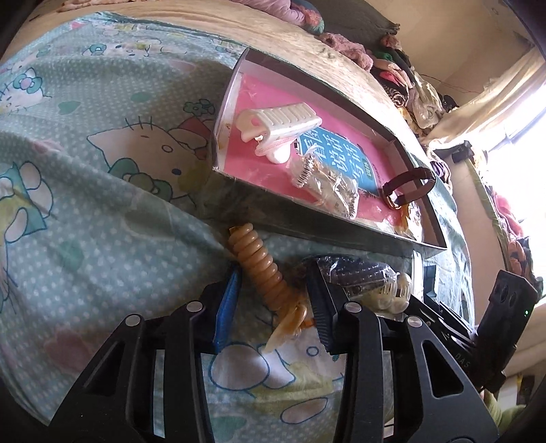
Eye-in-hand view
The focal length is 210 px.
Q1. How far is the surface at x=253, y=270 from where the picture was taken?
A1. Depth: 11.0 centimeters.

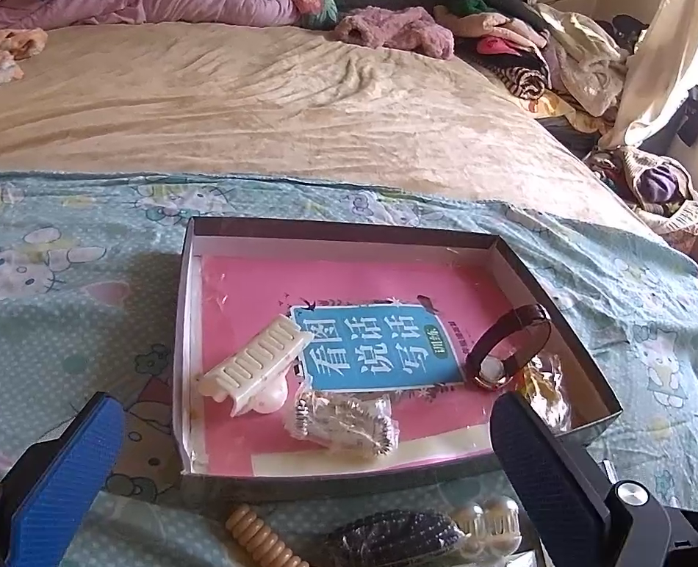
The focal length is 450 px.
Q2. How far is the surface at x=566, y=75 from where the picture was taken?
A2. Depth: 155.2 centimeters.

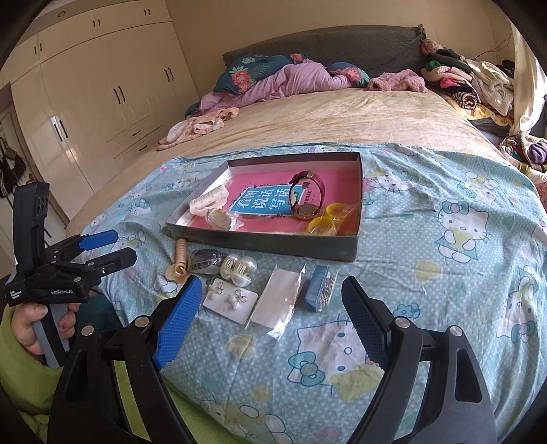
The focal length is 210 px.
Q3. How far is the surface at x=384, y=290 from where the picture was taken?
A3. Depth: 19.3 centimeters.

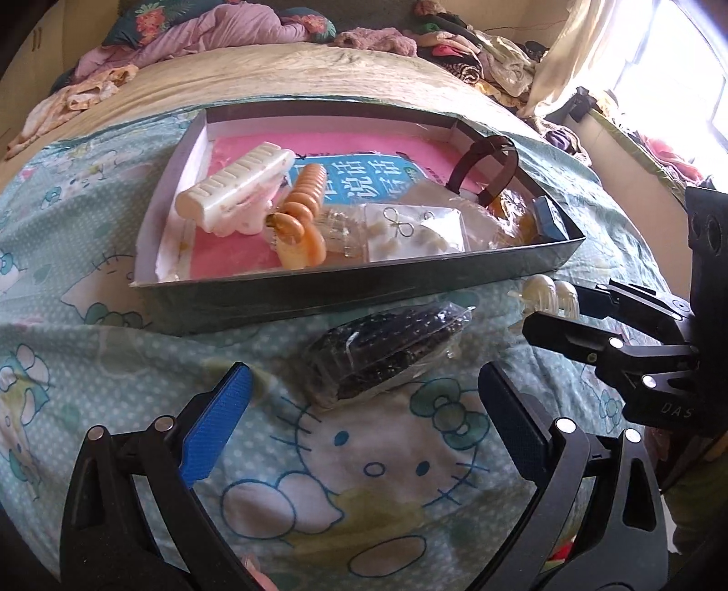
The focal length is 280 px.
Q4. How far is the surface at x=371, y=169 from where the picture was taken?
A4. Depth: 22.3 centimeters.

